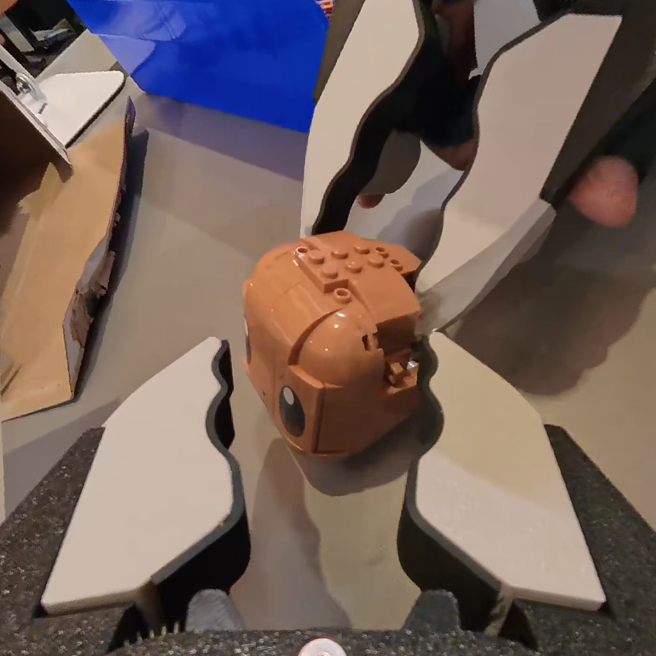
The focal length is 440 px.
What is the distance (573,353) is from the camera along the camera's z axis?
0.16m

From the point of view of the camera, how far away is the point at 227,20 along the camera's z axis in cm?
24.5

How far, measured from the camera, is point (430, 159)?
239 millimetres

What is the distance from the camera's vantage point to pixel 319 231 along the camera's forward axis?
0.524 feet

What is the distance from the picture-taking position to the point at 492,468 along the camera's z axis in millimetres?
78

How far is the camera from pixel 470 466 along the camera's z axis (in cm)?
7.9

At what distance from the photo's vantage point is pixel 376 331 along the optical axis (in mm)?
120

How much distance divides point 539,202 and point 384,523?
0.359ft

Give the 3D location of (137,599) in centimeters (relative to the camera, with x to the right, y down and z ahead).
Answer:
(-2.7, 3.8, 5.7)

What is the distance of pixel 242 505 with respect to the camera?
0.236ft

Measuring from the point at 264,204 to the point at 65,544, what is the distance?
228 millimetres

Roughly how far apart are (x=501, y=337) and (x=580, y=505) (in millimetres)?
105

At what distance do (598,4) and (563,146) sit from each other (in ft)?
0.10

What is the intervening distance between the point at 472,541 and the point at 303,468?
109mm

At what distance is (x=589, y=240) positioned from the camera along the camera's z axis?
181 millimetres

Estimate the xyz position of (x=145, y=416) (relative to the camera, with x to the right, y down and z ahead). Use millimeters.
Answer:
(-39, 20, 92)

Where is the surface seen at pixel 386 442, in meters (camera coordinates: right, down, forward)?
(0.022, 0.044, 0.161)

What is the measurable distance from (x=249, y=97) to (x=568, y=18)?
22.7cm
